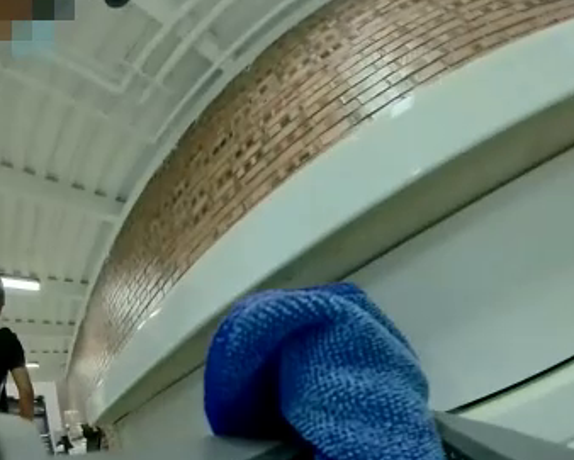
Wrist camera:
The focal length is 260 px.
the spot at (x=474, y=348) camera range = 8.8 cm.
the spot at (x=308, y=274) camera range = 14.3 cm.
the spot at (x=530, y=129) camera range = 7.7 cm.
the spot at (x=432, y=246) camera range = 12.0 cm.
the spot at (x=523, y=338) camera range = 7.4 cm.
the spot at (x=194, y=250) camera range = 124.7 cm.
